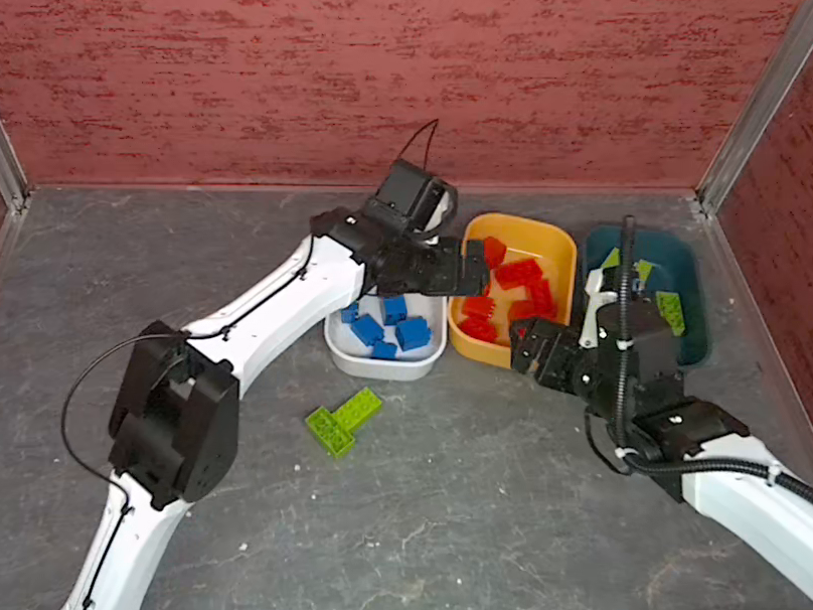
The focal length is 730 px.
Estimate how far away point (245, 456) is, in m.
0.938
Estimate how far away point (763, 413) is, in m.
1.000
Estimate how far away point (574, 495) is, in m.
0.909
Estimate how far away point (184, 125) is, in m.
1.166
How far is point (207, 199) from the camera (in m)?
1.235
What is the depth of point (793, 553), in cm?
50.9
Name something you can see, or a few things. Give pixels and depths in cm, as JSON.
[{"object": "narrow green lego brick", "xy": [329, 431], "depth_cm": 94.6}, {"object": "green lego brick long", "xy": [357, 411], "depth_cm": 96.3}]
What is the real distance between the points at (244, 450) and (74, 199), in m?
0.553
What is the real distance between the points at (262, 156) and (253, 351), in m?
0.681
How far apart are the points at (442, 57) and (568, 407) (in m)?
0.527
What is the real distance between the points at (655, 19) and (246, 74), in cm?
58.8
